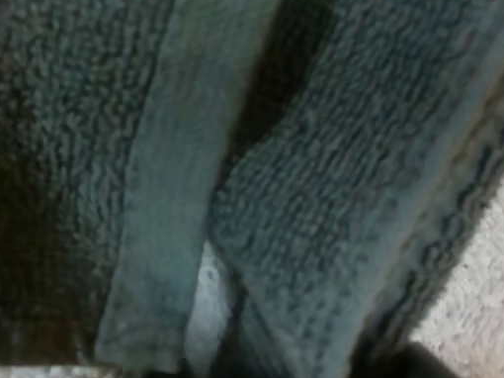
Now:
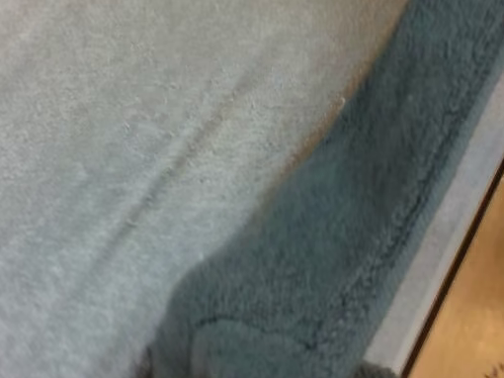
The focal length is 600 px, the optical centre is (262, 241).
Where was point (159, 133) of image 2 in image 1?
out of view
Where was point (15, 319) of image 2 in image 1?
out of view
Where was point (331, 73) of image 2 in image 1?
out of view
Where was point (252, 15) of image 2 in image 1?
out of view
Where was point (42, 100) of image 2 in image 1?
out of view
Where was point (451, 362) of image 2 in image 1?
out of view
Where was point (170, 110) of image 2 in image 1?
out of view
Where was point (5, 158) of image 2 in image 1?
out of view
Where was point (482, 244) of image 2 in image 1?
out of view
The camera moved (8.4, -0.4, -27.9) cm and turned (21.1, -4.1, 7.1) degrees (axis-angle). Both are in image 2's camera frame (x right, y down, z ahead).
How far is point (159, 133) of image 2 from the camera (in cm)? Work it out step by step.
Match in image 1: out of view, so can't triangulate
Depth by eye ≈ 42.4 cm
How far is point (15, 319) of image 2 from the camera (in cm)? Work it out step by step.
Match in image 1: out of view, so can't triangulate
Depth by eye ≈ 37.1 cm
